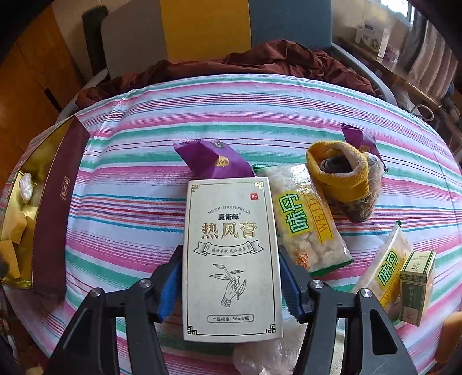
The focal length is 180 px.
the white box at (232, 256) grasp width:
5.3 centimeters
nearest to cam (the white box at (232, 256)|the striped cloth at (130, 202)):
the white box
